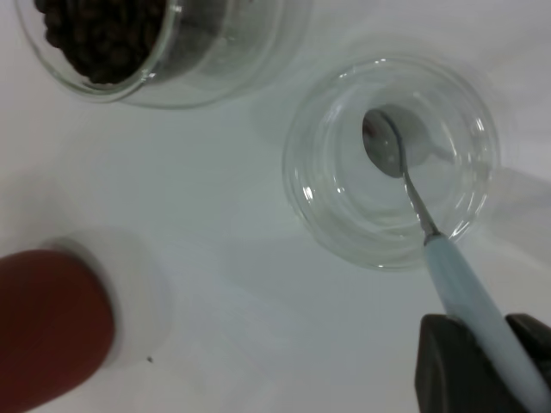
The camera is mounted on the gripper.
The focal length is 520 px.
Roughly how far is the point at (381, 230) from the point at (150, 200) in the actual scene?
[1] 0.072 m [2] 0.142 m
2
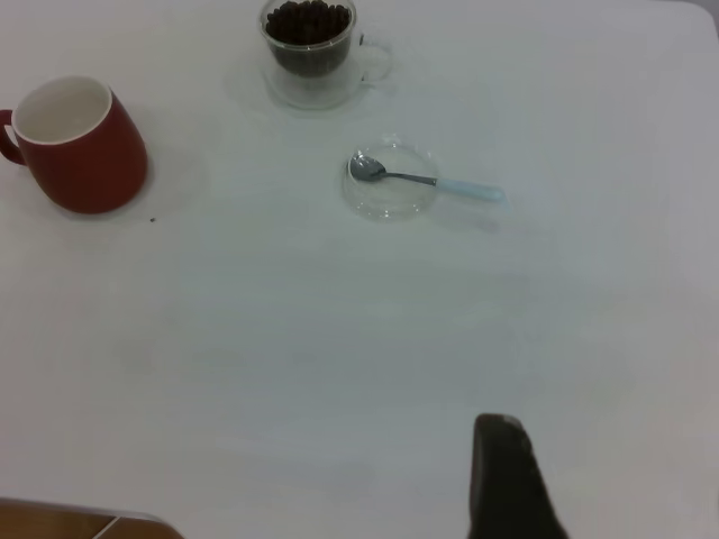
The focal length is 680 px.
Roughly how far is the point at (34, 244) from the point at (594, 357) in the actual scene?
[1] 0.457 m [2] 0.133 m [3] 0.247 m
1
